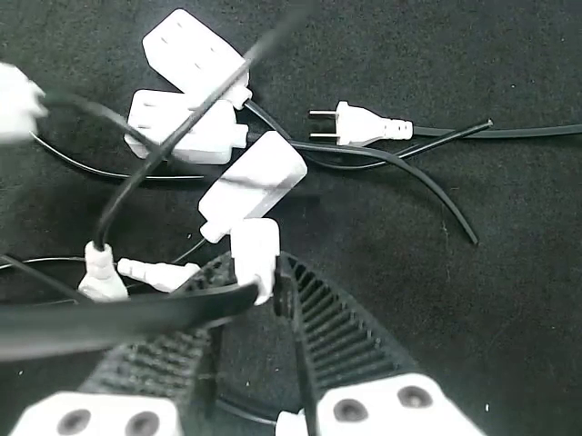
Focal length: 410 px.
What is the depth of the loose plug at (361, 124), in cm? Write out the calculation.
Real size ≈ 1.9 cm
Opposite edges: (360, 146), (362, 108)
Size in pixels = √((362 − 360)² + (146 − 108)²) = 38 px
Distance = focal length × real size ÷ size in pixels = 410 × 1.9 ÷ 38 = 20.5 cm
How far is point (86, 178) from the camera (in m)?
0.209
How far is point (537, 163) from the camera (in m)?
0.207
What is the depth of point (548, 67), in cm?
22.1
